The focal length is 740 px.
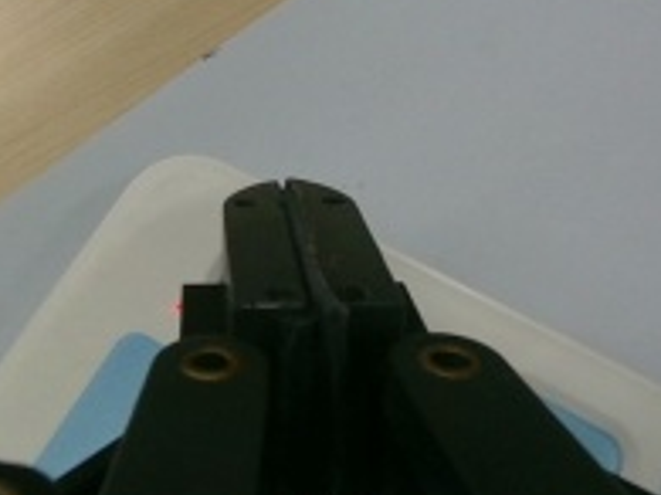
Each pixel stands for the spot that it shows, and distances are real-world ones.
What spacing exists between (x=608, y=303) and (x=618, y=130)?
37mm

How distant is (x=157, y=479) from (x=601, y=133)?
0.128 metres

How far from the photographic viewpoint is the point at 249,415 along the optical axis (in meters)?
0.065

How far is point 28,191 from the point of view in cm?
15.3

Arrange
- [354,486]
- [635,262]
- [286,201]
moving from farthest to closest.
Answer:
1. [635,262]
2. [286,201]
3. [354,486]

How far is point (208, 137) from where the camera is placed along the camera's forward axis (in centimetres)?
15.6

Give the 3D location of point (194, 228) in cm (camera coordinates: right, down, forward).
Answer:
(-2.2, -0.3, 11.7)

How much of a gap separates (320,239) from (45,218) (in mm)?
84

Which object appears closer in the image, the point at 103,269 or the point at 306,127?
the point at 103,269

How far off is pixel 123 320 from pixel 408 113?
7.8 centimetres

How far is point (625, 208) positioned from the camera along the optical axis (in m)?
0.151

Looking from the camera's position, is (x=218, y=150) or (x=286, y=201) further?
(x=218, y=150)

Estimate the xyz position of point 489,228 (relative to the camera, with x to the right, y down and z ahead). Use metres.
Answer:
(0.030, -0.004, 0.149)

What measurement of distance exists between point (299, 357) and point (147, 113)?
0.097 metres

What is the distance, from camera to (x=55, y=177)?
0.154 m

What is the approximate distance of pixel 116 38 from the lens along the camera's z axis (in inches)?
7.66

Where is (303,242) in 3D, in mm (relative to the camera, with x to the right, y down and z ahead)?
(-4, -1, 91)

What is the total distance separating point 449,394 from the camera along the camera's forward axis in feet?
0.227

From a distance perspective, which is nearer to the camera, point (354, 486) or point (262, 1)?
point (354, 486)

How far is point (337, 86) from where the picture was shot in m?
0.161

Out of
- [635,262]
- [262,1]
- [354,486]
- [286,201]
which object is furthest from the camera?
[262,1]

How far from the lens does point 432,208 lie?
15.1 cm

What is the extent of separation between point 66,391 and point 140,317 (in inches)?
0.62
